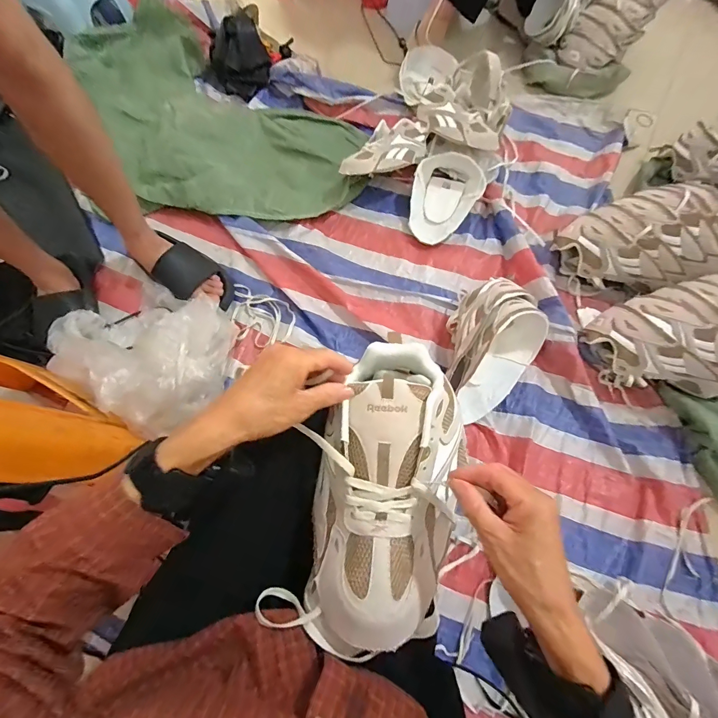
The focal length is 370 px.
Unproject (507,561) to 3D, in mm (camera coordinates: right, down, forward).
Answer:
(106, 145, 266)

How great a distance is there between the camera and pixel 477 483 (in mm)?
302

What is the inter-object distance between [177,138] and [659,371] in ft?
3.968

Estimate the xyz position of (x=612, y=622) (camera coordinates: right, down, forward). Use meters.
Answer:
(0.420, 0.435, 0.613)

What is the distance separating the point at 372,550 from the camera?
1.065ft

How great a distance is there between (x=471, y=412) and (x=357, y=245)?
0.489 m

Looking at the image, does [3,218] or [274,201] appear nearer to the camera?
[3,218]

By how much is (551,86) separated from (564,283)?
0.643 m

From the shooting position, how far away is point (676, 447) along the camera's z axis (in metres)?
0.718

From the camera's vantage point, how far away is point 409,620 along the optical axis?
314 mm

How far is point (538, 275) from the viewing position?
81.6cm

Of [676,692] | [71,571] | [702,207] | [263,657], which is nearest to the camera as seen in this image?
[71,571]

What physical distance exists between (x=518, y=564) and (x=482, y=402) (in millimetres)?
517

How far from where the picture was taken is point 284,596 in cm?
35.1

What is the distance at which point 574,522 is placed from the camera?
696 millimetres

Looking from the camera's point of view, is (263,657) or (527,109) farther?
(527,109)

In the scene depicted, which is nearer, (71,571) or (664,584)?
(71,571)

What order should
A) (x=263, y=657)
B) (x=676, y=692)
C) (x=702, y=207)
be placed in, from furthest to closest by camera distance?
(x=702, y=207)
(x=676, y=692)
(x=263, y=657)

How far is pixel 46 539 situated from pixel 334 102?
1146mm

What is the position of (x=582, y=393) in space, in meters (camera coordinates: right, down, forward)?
(0.453, 0.070, 0.753)

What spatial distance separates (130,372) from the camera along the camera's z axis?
57.5 centimetres

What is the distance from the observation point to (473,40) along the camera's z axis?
1.196m

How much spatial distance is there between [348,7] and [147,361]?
4.177ft
